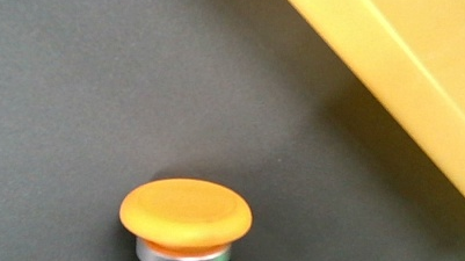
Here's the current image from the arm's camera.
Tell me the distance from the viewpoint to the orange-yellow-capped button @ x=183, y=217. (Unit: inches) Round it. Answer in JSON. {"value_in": 5}
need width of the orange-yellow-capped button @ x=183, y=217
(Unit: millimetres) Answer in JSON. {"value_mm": 39}
